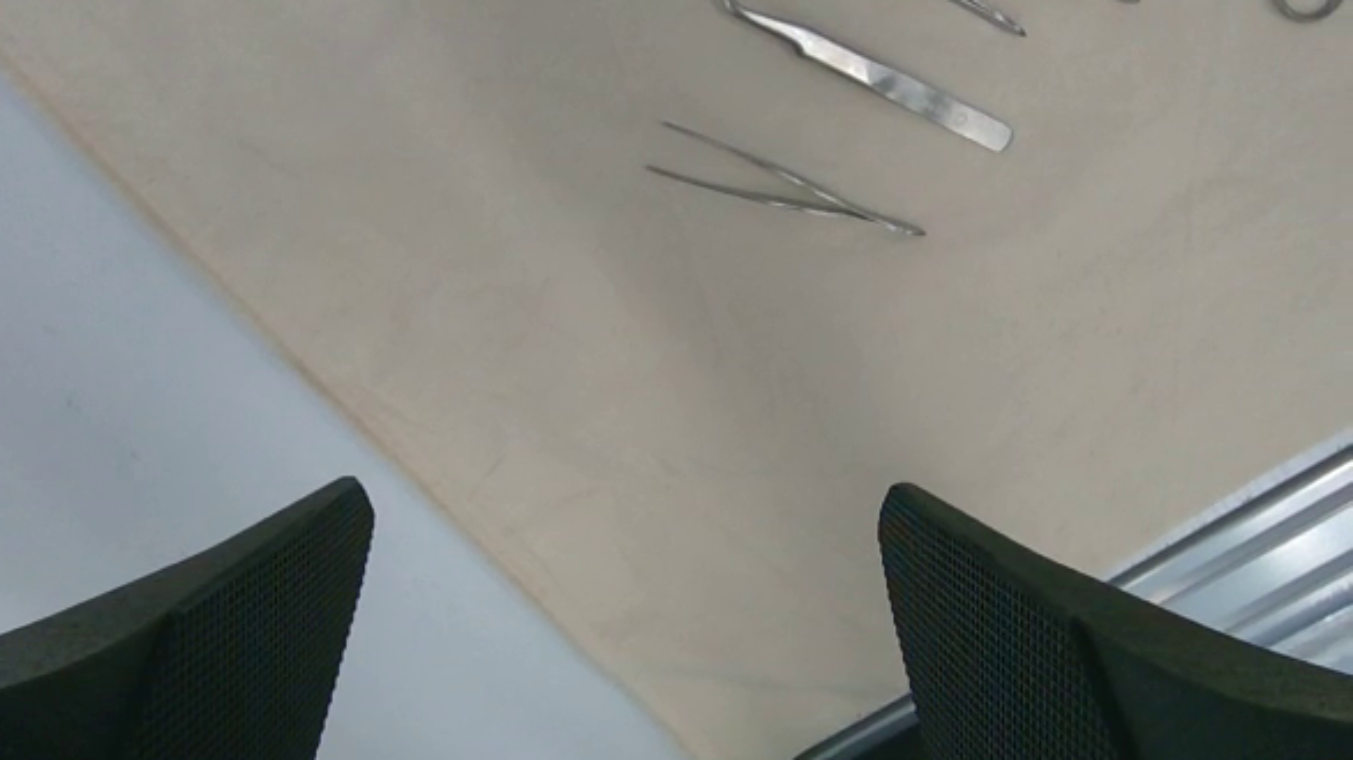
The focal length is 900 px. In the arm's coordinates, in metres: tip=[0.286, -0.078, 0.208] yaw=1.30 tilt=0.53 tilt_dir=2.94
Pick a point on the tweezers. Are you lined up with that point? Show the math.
Tweezers: pixel (887, 82)
Where the gripper would land: (647, 257)
Offset right in the picture ~ 0.081 m
Offset up in the picture ~ 0.062 m
Picture right, in the arm's axes = (cos(yaw), sin(yaw)) = (cos(1.30), sin(1.30)) = (0.267, 0.964)
Picture up, in the arm's axes = (-sin(yaw), cos(yaw)) = (-0.964, 0.267)
Move = offset right * picture right + offset up * picture up = 0.081 * (0.267, 0.964) + 0.062 * (-0.964, 0.267) = (-0.038, 0.095) m
Target = tip + move = (0.286, -0.078) + (-0.038, 0.095) = (0.248, 0.017) m
Length of the move = sqrt((-0.038)**2 + 0.095**2) = 0.102 m
Lined up (within 0.02 m)? 0.102 >= 0.02, so no
